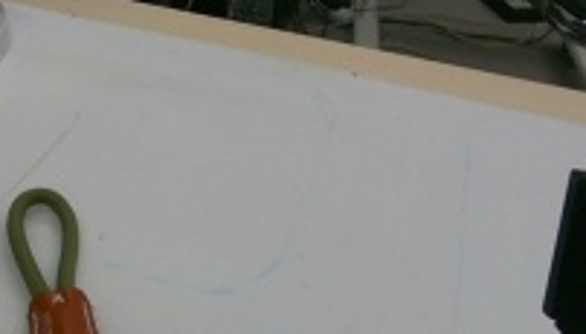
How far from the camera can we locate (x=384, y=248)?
0.933 ft

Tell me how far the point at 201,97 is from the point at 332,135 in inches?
3.07

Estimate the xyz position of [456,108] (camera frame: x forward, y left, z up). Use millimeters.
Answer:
(385, -91, 33)

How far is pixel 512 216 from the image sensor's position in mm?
314

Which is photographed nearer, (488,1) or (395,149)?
(395,149)

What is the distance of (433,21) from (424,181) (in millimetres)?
1843

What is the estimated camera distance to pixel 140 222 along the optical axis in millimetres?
276

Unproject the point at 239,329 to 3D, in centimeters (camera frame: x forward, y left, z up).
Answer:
(23.8, 2.1, -6.1)

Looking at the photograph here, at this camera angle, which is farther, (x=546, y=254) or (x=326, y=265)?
(x=546, y=254)

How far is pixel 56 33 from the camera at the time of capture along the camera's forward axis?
0.41 m

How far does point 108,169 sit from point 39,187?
35 millimetres

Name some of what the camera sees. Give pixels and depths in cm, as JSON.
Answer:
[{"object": "keychain", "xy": [59, 315], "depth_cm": 21.5}]

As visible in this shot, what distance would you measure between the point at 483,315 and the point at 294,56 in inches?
9.01

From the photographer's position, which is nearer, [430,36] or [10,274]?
[10,274]

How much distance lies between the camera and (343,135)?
350 millimetres

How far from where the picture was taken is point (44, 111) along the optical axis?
0.33 m

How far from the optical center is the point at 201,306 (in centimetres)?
24.4

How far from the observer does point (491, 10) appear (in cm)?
218.1
